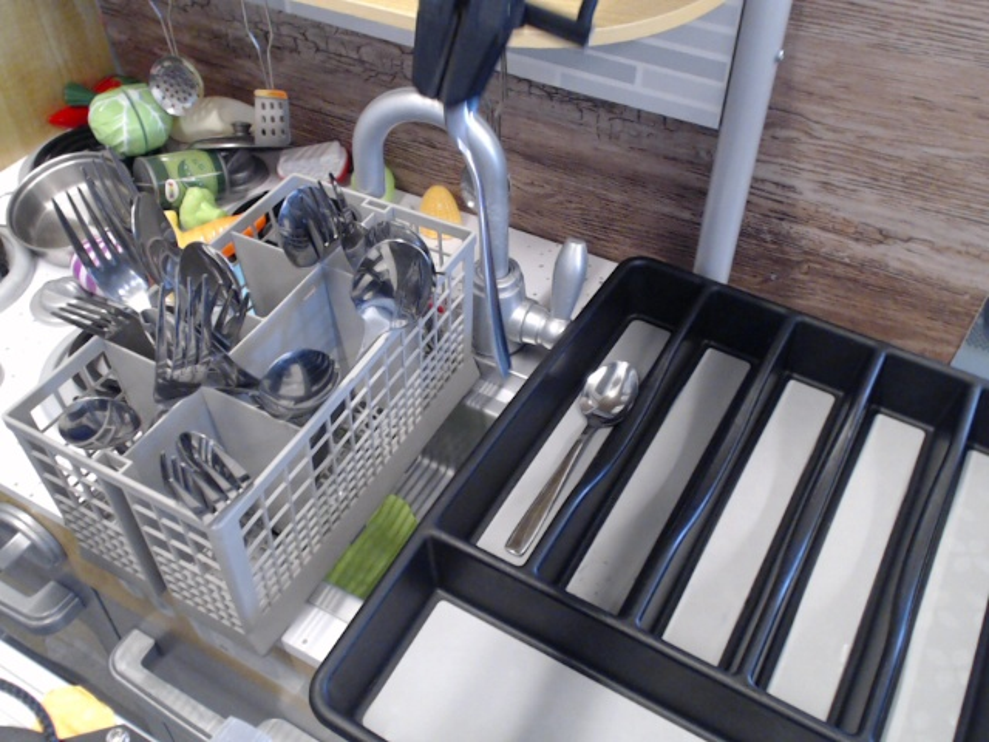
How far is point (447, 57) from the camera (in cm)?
39.7
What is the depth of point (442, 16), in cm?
36.9
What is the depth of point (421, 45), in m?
0.375
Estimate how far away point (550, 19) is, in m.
0.367
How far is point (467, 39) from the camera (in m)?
0.369
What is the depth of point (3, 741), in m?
0.260
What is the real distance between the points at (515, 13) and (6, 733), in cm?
30.1
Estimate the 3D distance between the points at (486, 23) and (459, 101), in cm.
3.2
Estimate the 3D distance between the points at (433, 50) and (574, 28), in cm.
5.6
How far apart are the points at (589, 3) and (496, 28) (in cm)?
3.7
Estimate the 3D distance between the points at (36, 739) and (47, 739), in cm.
0.3
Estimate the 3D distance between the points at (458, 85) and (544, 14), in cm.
4.3
